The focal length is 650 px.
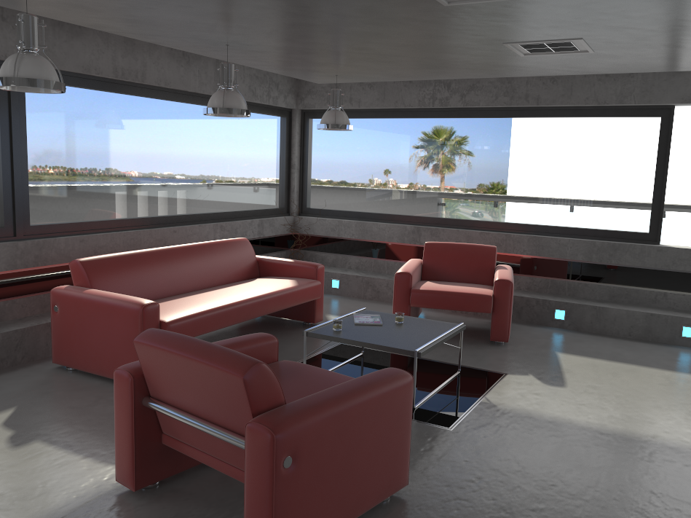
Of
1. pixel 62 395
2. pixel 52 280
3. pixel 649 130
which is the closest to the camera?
pixel 62 395

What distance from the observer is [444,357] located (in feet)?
19.4

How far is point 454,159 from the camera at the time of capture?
322 inches

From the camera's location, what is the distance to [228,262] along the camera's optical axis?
6.65 metres

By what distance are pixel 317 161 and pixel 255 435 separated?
6.87 meters

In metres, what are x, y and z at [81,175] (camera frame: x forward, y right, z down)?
(6.17, -2.53, -0.80)

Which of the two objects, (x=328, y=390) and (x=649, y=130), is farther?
(x=649, y=130)

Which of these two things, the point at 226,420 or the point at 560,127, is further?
the point at 560,127

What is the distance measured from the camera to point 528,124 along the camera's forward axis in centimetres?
770

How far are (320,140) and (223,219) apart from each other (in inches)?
79.0

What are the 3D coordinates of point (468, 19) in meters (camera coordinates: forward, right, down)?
(4.07, 0.77, -1.50)

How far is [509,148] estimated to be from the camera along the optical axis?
7838 millimetres

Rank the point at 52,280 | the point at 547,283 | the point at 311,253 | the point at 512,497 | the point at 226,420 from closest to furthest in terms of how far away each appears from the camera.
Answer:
the point at 226,420 → the point at 512,497 → the point at 52,280 → the point at 547,283 → the point at 311,253

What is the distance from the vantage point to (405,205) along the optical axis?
8574 millimetres

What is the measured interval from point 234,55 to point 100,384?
303cm

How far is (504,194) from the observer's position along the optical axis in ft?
26.0

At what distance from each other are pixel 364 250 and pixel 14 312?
177 inches

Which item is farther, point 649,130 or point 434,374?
point 649,130

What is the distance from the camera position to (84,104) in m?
6.12

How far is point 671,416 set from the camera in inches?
184

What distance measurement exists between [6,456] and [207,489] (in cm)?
125

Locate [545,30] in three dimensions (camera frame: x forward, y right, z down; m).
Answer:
(4.33, 1.33, -1.52)

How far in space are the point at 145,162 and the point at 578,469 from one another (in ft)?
17.0
